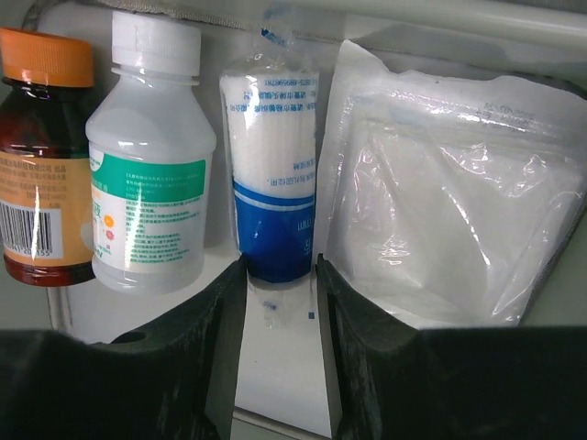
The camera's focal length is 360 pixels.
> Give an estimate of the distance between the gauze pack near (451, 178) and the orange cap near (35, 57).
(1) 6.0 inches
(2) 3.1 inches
1
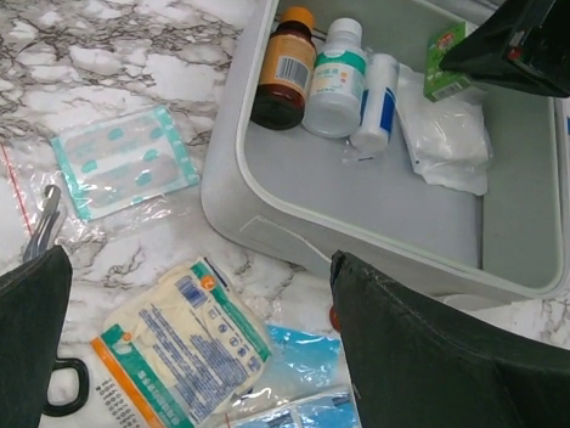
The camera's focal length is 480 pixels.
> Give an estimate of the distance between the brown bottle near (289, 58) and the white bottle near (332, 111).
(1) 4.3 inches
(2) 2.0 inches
2
